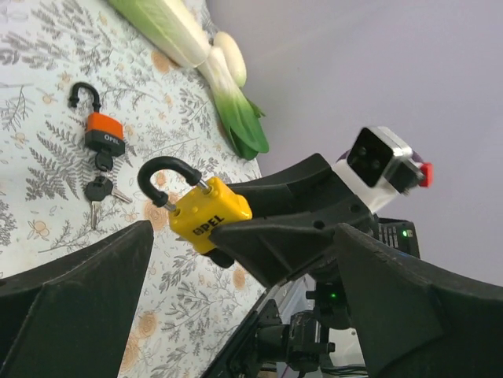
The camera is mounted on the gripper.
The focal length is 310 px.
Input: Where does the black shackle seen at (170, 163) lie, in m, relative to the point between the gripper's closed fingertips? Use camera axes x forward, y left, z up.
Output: (0.028, 0.042, 0.034)
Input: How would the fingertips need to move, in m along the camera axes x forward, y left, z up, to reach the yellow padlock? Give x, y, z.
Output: (0.045, 0.026, 0.005)
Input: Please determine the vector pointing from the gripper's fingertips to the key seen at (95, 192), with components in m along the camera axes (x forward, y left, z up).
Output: (0.199, 0.169, 0.017)
